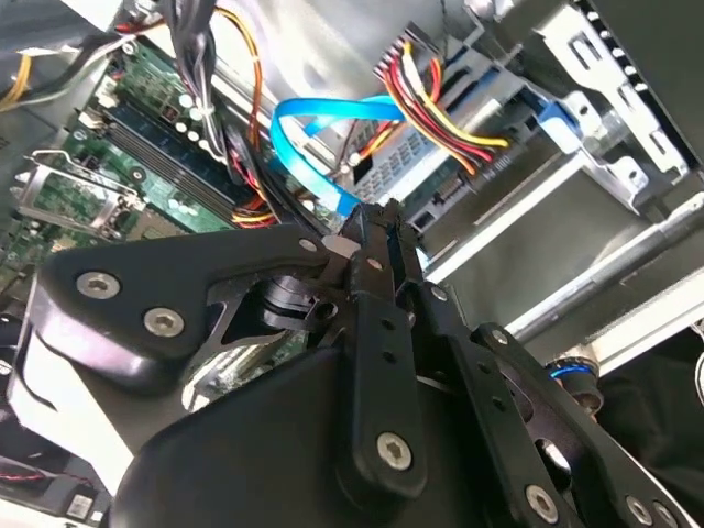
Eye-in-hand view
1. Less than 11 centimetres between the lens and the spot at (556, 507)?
yes
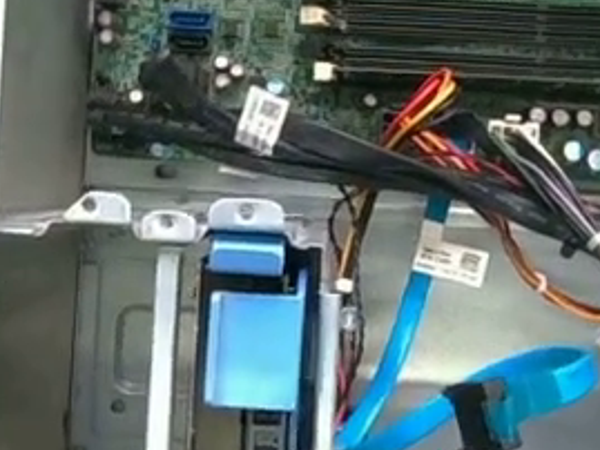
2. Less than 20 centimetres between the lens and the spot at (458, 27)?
no
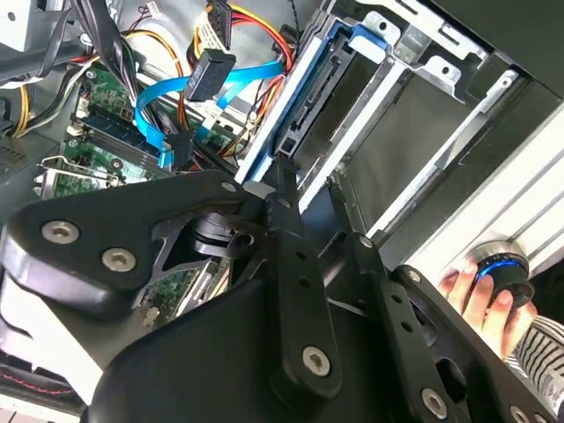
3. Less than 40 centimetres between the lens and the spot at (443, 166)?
yes
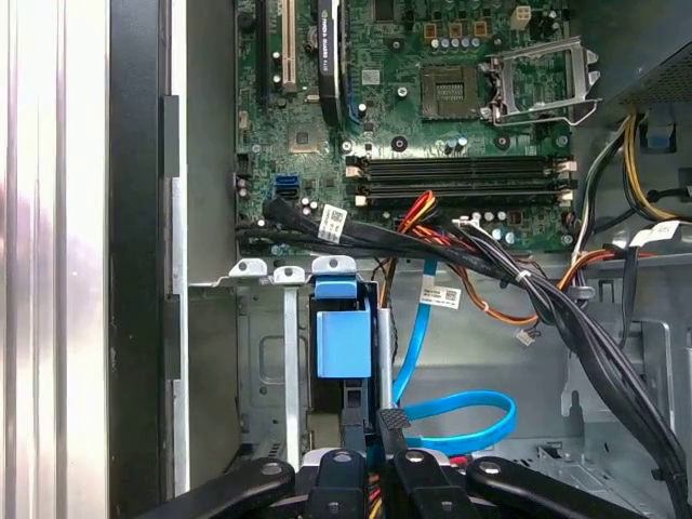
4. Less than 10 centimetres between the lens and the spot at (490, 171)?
no
